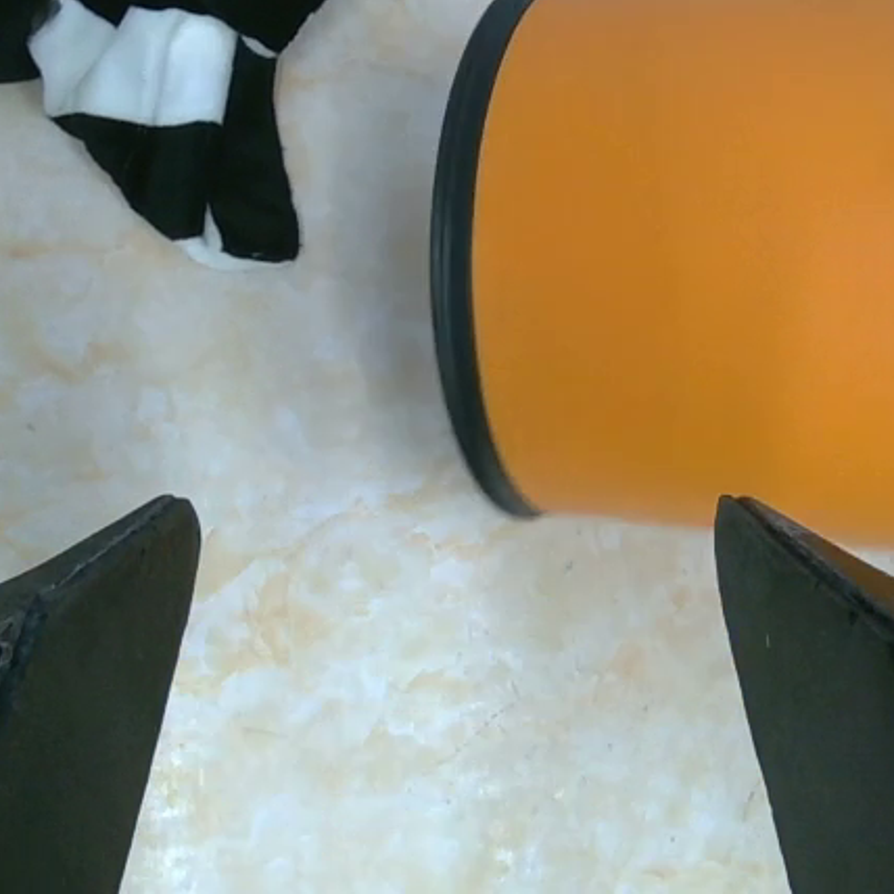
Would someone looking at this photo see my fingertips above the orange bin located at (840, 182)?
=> no
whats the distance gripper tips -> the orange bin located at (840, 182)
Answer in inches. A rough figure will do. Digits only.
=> 7
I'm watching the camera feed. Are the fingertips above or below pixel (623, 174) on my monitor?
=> below
